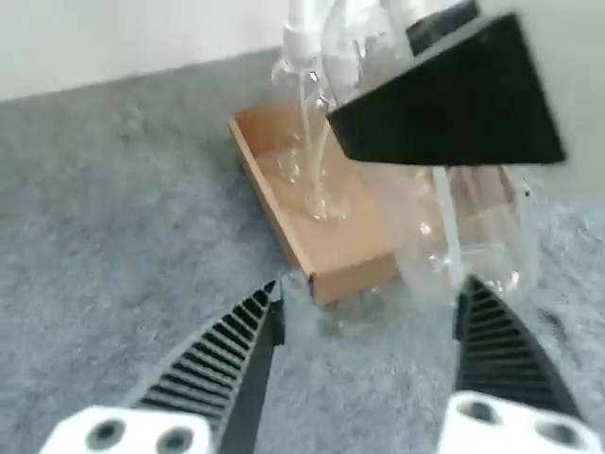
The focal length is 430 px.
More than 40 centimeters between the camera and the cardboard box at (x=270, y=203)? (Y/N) N
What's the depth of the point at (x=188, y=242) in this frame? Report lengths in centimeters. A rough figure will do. Its depth is about 30 centimeters.
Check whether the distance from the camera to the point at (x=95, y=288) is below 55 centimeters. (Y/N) Y
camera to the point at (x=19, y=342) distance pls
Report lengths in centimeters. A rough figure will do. The point at (x=19, y=342) sits about 26 centimeters away.
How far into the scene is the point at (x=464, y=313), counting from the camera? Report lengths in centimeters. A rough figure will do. I'd say 11 centimeters.
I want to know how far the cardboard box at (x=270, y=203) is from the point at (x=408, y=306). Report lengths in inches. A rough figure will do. About 4 inches, straight-line.
